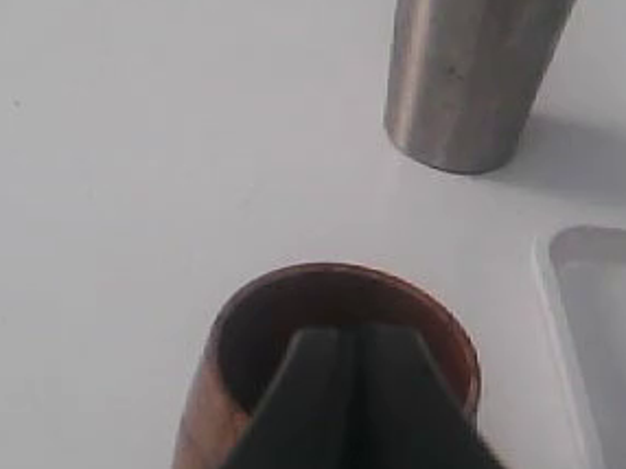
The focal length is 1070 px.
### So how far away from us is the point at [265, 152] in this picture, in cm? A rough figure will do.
46

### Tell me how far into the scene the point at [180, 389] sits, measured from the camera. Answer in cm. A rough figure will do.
35

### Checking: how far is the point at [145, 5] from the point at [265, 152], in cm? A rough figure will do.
14

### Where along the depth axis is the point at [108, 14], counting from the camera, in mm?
542

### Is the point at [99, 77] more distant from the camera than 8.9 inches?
Yes

